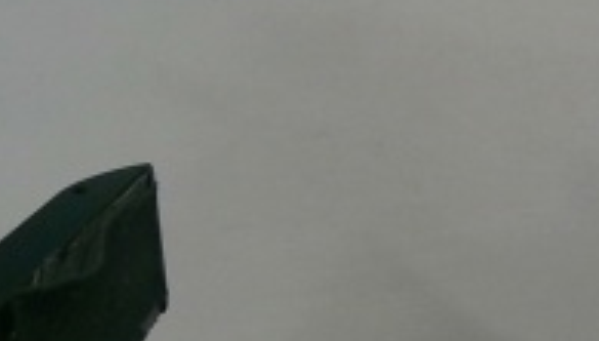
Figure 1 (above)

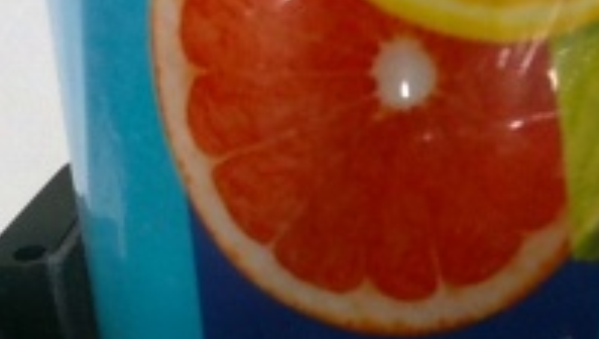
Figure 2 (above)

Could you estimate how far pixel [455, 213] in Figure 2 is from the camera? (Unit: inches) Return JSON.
{"result_in": 2.3}
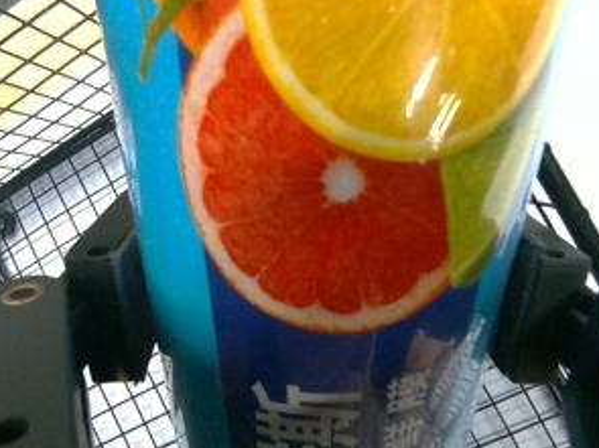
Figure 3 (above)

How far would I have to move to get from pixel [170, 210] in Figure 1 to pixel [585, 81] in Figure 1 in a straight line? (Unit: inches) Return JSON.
{"result_in": 4.2}
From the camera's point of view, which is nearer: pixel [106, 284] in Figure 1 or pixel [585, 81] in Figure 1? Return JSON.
{"result": "pixel [106, 284] in Figure 1"}
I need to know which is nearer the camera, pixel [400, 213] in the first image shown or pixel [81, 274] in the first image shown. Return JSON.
{"result": "pixel [81, 274] in the first image shown"}
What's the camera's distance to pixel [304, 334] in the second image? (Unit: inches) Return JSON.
{"result_in": 2.4}
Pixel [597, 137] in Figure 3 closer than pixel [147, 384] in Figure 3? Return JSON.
{"result": true}
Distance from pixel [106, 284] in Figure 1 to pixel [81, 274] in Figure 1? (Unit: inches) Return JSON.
{"result_in": 0.2}
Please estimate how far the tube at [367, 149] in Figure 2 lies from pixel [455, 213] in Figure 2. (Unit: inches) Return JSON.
{"result_in": 0.4}
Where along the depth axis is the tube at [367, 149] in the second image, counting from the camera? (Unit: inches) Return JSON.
{"result_in": 2.2}
